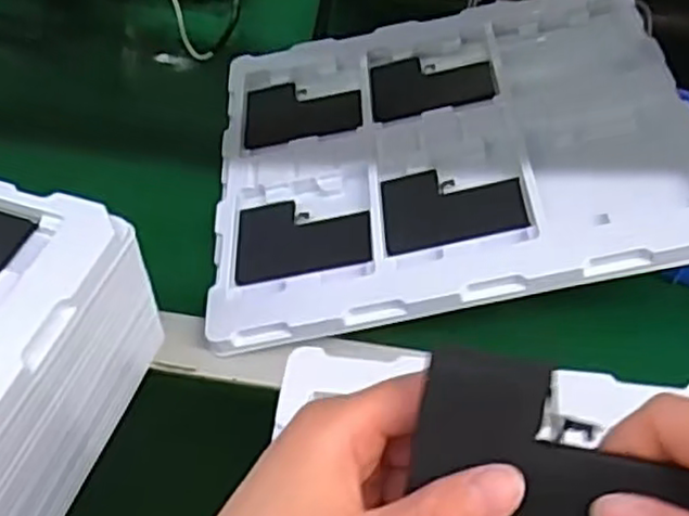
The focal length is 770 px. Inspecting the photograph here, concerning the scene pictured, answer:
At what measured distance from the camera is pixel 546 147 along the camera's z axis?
19.48 inches

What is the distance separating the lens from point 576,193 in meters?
0.462

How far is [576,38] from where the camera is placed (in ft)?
1.784

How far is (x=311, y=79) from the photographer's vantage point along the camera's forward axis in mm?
611

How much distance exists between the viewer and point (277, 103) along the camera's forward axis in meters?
0.604

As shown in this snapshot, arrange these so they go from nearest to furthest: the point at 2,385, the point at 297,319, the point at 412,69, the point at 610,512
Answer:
1. the point at 610,512
2. the point at 2,385
3. the point at 297,319
4. the point at 412,69

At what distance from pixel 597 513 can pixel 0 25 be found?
69.6cm

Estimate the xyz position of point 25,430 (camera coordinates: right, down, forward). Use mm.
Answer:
(-144, 78, 355)

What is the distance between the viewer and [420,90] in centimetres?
56.7

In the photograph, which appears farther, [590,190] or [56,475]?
[590,190]

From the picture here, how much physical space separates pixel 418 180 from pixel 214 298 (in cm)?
15.4

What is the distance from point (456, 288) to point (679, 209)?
137 millimetres

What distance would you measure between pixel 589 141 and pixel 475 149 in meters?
0.074

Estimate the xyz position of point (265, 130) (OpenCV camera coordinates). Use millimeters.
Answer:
(-60, -97, 585)

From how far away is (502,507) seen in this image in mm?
229

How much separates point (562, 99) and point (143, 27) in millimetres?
414

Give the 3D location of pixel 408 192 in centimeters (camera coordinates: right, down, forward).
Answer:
(4.2, -4.3, 50.4)

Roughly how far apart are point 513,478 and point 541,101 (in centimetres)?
34.8

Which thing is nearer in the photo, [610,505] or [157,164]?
[610,505]

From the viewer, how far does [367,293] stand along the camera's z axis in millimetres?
458

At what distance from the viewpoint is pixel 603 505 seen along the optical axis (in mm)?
228

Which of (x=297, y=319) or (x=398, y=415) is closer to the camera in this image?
(x=398, y=415)

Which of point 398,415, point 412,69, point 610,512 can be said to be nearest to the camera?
point 610,512
